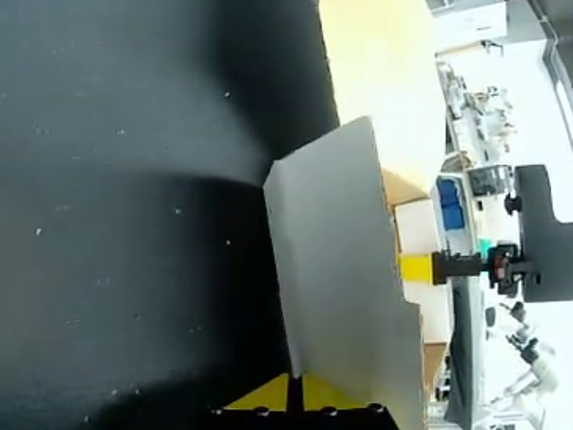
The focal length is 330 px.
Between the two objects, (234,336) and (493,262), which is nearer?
(234,336)

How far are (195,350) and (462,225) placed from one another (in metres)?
4.525

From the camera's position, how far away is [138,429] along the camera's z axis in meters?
0.073

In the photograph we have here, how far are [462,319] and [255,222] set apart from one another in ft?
4.103

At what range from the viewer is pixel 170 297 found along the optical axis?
96 mm

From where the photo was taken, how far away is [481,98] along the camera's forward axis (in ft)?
13.351

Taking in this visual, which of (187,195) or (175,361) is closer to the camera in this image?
(175,361)

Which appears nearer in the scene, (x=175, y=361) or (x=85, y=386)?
(x=85, y=386)

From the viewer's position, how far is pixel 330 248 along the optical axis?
10.9 centimetres

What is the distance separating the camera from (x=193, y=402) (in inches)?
3.61

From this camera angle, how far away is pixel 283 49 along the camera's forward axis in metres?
0.190

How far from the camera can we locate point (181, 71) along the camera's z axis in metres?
0.117

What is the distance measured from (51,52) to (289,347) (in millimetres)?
139

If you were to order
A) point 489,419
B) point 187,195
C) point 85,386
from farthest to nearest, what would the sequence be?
point 489,419, point 187,195, point 85,386

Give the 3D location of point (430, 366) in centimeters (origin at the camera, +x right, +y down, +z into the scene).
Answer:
(11.4, 11.6, 22.2)

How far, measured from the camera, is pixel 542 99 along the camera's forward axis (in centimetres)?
354.9

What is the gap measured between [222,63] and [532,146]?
16.652 ft

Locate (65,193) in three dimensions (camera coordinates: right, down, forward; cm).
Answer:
(-5.8, -0.7, 7.3)

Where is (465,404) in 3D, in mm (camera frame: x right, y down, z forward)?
(761, 780, 1082)

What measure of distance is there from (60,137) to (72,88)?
1.7 cm

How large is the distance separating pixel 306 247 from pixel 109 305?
0.068m

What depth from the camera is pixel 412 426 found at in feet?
0.287

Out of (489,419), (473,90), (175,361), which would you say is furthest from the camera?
(473,90)
